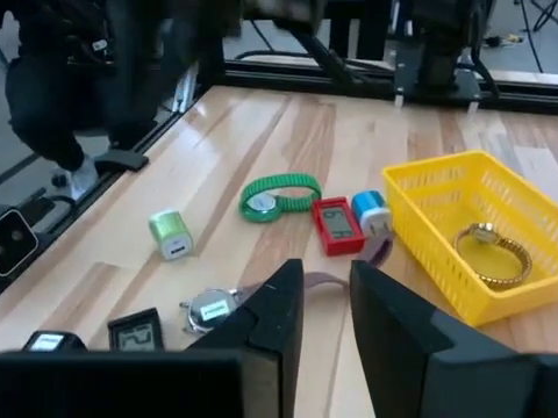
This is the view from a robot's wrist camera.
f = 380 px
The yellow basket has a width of 14.9 cm.
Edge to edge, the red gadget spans 3.5 cm.
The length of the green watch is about 8.0 cm.
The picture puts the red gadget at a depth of 34.1 cm.
